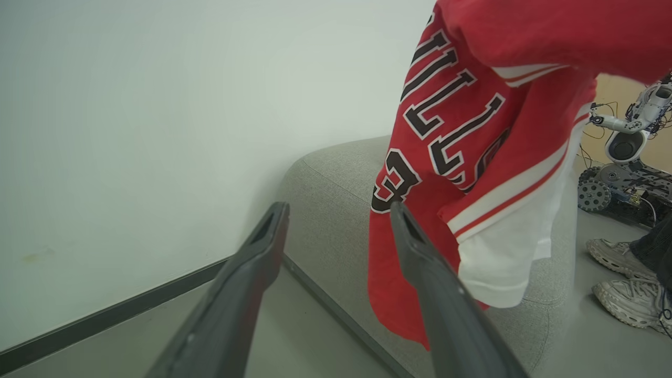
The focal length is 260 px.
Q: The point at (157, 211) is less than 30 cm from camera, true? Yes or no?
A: No
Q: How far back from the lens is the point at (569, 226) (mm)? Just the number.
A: 490
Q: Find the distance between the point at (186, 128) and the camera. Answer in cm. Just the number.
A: 41.6
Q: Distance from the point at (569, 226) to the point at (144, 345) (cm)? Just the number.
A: 85.4
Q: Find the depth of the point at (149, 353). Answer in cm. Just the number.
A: 44.5
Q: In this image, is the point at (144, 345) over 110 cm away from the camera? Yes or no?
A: No
